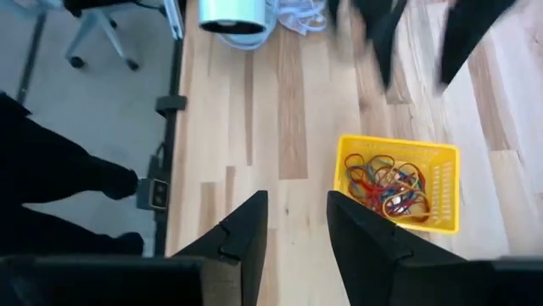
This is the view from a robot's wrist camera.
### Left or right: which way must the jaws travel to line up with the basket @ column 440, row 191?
right

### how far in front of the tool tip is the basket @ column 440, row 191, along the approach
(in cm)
23.5 centimetres

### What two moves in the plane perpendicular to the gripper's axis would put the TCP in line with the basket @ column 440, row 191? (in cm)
right: 21.8 centimetres / down: 12.2 centimetres

